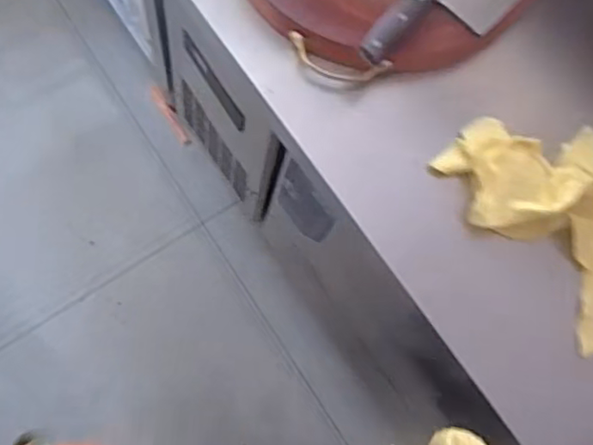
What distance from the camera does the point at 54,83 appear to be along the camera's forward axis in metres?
1.905

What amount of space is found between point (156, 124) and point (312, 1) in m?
1.033

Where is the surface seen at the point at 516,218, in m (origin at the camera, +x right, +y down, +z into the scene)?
(0.220, -0.007, 0.679)

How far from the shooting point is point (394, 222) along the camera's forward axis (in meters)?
0.885

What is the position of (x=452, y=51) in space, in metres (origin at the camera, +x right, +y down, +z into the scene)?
(0.173, -0.199, 0.728)

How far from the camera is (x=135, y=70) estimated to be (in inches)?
64.34

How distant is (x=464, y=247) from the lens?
873 millimetres

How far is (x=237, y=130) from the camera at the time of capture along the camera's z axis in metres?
0.989

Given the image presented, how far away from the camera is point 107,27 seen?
162.3 centimetres

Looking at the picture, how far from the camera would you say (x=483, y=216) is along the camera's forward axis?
0.693 meters

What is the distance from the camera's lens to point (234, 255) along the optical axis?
1.540m

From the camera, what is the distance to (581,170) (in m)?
0.730

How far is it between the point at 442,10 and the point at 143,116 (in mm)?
1103

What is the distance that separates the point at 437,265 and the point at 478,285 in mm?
56

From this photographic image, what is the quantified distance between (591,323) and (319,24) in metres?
0.434

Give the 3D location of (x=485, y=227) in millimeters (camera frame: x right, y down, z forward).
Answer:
(195, 2, 697)
